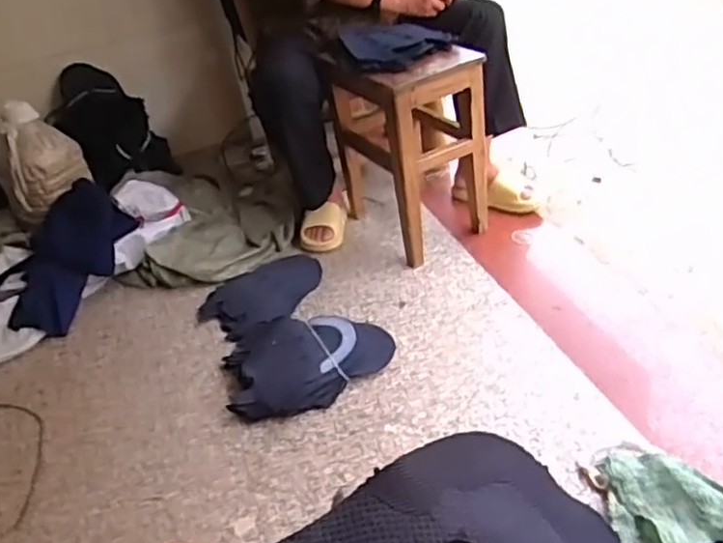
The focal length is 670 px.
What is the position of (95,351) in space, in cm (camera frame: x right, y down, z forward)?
(-56.6, 17.0, 143.9)

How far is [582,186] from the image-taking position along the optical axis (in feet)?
5.72

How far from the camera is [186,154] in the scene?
7.343ft

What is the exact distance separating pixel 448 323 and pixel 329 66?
0.61m

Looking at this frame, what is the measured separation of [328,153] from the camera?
64.05 inches

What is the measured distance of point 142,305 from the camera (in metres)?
1.55

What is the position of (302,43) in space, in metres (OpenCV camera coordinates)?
(-0.136, -0.526, 1.572)

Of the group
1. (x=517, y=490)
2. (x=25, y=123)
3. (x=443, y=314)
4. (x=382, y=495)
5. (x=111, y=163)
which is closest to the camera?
(x=382, y=495)

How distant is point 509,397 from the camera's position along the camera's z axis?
116.1 centimetres

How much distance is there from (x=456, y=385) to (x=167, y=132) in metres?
1.50

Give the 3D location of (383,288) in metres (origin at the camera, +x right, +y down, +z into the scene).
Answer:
(0.049, 0.037, 1.461)

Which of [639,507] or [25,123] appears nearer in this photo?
[639,507]

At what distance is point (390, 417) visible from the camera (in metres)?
1.15

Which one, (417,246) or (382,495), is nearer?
(382,495)

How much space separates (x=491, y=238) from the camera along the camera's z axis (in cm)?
159.0

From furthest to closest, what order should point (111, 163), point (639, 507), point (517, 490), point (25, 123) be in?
point (111, 163) > point (25, 123) > point (639, 507) > point (517, 490)

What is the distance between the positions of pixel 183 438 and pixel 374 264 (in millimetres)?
588

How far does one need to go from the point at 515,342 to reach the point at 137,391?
2.415 ft

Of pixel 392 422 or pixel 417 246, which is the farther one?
pixel 417 246

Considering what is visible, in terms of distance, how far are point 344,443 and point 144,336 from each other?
0.58m

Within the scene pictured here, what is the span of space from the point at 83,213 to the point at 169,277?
251 mm

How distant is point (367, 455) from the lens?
1077 mm

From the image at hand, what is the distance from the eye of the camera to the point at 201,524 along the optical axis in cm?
102.3
